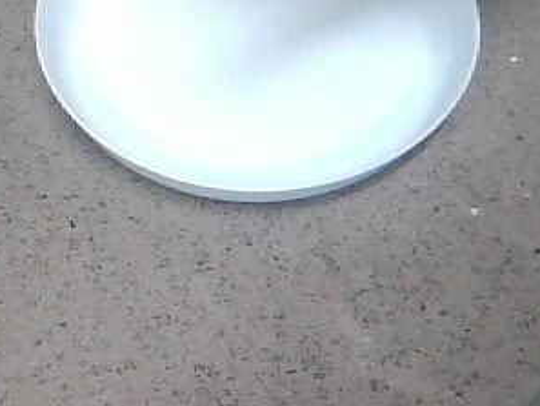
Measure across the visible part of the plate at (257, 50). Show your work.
Physical span ~ 17.8 cm
Edge pixels: (39, 49), (477, 49)
Span in the image = 477 - 39 = 438 px
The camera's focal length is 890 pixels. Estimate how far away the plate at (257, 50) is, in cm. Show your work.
Distance = focal length * physical span / span in the image = 890 * 17.8 / 438 = 36.2 cm
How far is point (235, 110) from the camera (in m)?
0.369
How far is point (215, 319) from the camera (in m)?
0.327
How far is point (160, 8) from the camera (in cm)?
39.8
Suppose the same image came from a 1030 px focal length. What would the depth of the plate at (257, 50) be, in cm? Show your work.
Distance = focal length * physical span / span in the image = 1030 * 17.8 / 438 = 41.9 cm
